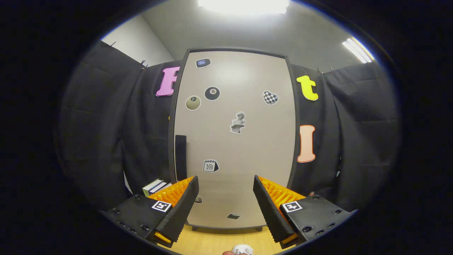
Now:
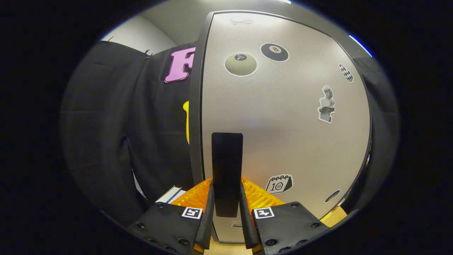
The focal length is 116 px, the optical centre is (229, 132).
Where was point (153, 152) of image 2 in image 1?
[142, 152]
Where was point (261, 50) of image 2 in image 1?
[205, 93]
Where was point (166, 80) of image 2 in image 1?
[157, 94]
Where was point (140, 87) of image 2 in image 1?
[135, 97]
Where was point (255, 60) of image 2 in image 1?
[200, 100]
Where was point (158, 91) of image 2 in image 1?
[150, 103]
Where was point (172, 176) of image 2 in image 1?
[155, 172]
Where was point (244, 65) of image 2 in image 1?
[194, 104]
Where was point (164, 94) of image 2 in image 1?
[154, 105]
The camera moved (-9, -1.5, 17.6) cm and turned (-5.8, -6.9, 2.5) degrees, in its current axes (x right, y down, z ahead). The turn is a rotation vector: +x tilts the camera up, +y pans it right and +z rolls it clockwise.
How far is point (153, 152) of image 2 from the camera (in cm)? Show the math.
Same point in image 1: (142, 152)
Lens distortion: too large to triangulate
Depth ≈ 69.1 cm
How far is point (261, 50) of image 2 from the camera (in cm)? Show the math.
Same point in image 1: (205, 93)
Lens distortion: too large to triangulate
Depth ≈ 12.8 cm
